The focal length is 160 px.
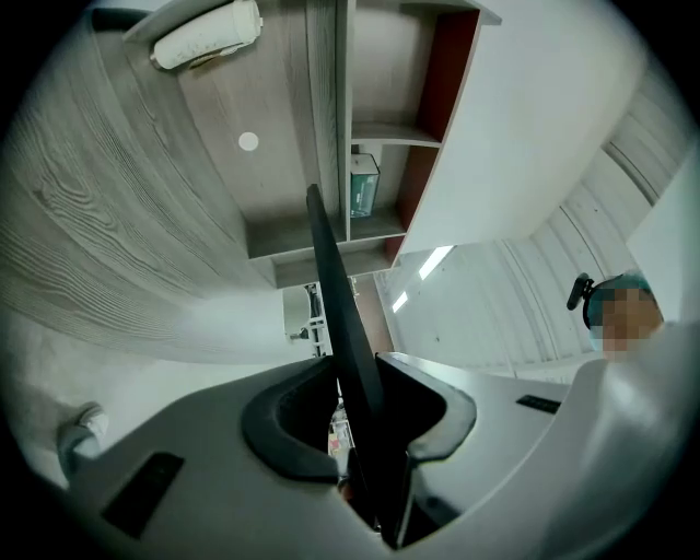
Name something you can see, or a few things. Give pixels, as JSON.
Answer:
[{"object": "keyboard", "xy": [334, 294]}]

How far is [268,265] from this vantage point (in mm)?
699

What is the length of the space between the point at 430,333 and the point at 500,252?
220.3 cm

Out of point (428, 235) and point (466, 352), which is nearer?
point (428, 235)

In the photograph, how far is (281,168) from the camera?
0.40m

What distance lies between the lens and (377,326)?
14.092 feet

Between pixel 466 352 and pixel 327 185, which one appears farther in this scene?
pixel 466 352

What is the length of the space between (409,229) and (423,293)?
3.18 metres

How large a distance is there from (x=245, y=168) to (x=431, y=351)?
4037 mm

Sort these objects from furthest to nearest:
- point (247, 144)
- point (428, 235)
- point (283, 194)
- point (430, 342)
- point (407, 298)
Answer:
point (407, 298) → point (430, 342) → point (428, 235) → point (283, 194) → point (247, 144)

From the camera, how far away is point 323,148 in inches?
14.36

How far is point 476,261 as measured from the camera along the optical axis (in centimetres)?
207.5

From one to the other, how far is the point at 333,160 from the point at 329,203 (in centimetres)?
15.9

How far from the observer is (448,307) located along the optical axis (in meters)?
2.71

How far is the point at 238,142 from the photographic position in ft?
0.97

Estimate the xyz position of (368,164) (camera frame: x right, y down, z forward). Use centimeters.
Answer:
(4.1, -28.5, 36.0)

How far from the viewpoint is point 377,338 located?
4215 mm

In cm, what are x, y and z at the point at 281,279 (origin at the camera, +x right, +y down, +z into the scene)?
(-33.7, 0.1, 76.4)
